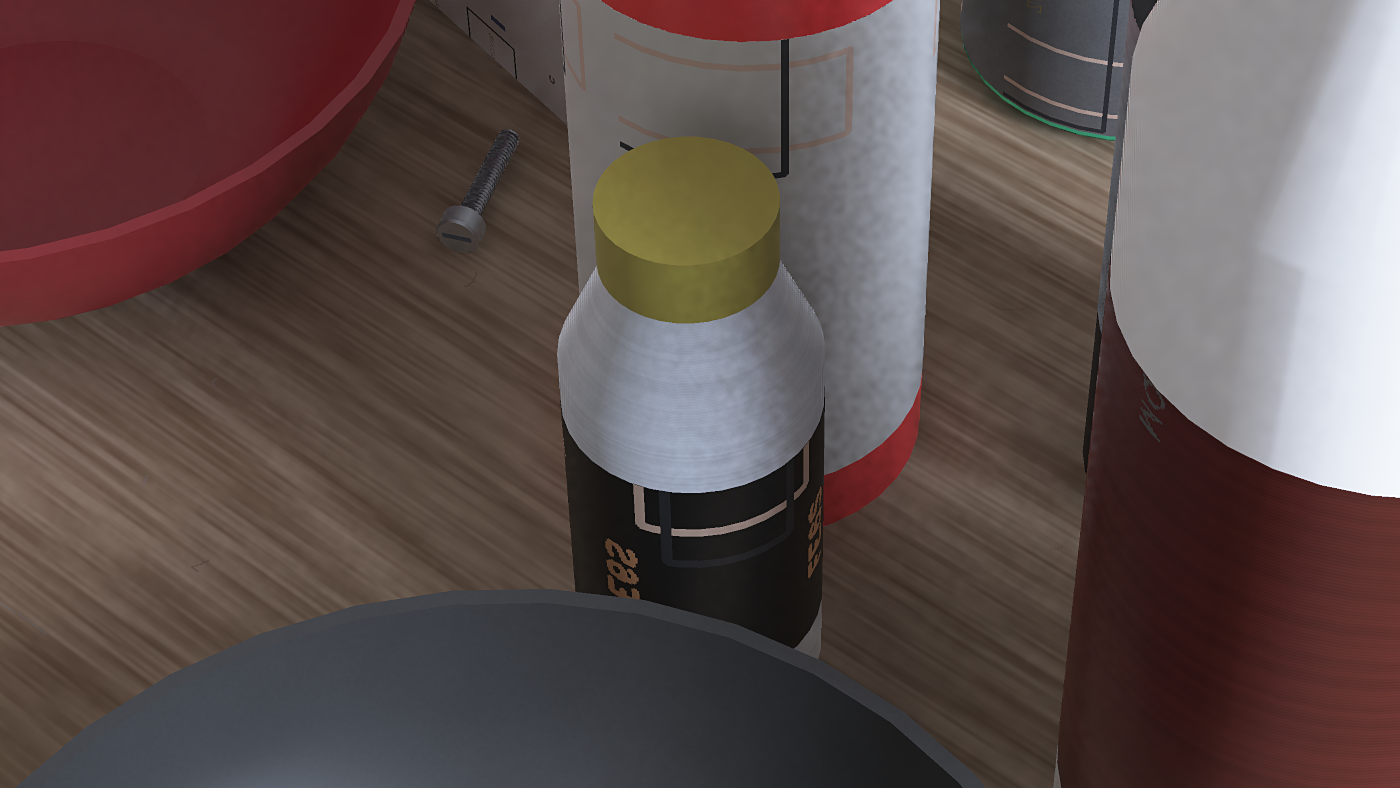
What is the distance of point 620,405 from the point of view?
499 mm

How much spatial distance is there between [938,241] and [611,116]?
0.138m

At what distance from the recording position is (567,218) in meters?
0.649

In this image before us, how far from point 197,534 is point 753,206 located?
0.158 m

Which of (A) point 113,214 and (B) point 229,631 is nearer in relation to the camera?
(B) point 229,631

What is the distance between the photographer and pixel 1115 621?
1.466 feet

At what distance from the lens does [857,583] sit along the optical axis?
1.899ft

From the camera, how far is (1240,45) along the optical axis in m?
0.371

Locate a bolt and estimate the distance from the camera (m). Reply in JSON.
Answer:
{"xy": [466, 217], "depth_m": 0.636}

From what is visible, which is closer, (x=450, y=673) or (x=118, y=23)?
(x=450, y=673)

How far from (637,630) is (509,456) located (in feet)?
0.351

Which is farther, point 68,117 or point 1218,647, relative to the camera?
point 68,117

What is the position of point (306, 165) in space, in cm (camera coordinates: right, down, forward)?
(-7.6, -4.4, 59.2)

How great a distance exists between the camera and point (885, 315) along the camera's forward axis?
1.828 feet

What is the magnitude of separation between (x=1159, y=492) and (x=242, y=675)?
162 mm

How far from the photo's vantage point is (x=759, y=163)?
494 mm

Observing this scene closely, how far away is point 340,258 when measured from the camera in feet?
2.106

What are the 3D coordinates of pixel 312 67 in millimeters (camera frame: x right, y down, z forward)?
(-83, -70, 658)
